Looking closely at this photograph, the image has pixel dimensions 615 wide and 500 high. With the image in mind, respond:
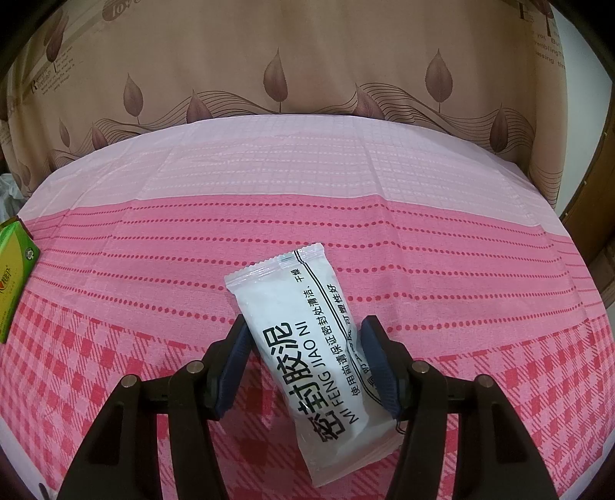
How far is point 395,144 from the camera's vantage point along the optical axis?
0.254 m

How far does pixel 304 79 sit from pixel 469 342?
0.357 meters

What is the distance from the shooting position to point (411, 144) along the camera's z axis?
26.1cm

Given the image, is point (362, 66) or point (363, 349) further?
point (362, 66)

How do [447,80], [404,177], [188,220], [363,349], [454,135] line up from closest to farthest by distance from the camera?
[363,349]
[188,220]
[404,177]
[447,80]
[454,135]

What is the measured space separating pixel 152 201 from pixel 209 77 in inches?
9.32

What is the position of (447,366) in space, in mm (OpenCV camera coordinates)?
(77, 58, 102)

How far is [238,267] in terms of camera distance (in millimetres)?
143

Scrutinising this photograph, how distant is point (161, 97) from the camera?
0.279 m

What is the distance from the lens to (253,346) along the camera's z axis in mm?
111

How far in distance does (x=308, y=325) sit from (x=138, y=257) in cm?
13.8

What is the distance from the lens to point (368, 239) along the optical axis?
157 mm

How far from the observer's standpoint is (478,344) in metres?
0.108

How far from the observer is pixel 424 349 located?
11.0 cm

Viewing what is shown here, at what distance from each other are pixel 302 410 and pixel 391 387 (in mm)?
39

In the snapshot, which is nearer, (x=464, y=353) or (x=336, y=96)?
(x=464, y=353)

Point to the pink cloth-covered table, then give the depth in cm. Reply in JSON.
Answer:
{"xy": [269, 184], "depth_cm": 19.6}

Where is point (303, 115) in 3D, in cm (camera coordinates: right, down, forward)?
(-0.3, -21.2, 30.2)
